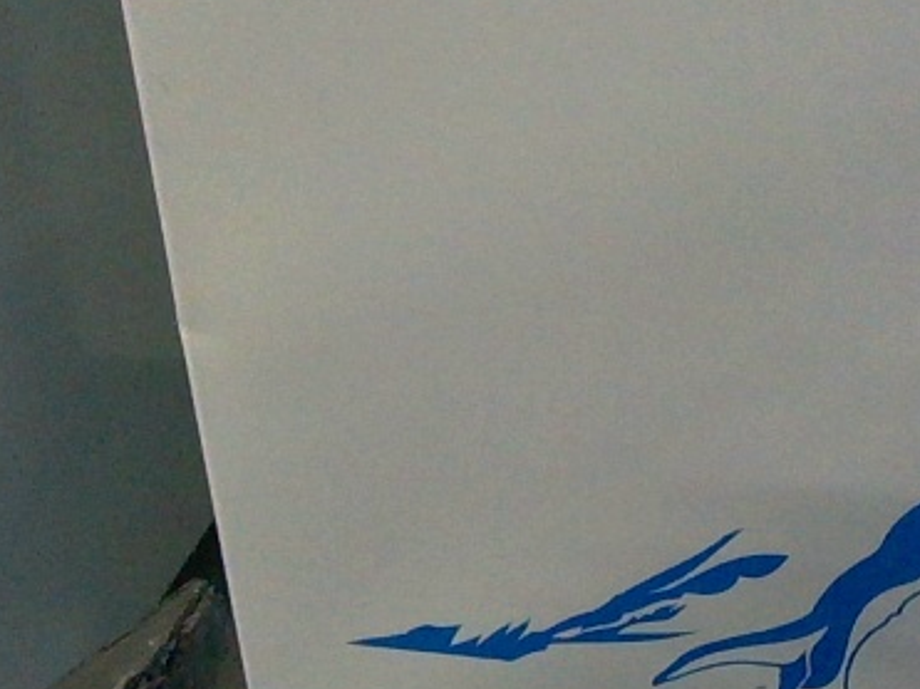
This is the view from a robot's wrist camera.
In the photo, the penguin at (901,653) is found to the right of the gripper.
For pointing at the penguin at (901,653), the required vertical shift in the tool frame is down.
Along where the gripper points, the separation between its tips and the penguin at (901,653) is 10.3 centimeters.
